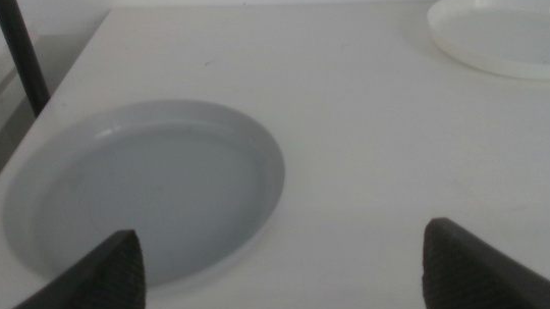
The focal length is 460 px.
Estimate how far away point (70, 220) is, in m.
0.31
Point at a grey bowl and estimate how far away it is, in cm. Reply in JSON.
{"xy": [145, 190], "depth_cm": 33.1}
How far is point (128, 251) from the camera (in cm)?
10.6
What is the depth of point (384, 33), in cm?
54.5
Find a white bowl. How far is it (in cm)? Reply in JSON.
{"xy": [516, 32], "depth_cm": 53.6}
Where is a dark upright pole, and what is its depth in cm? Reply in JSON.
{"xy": [12, 32], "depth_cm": 39.0}
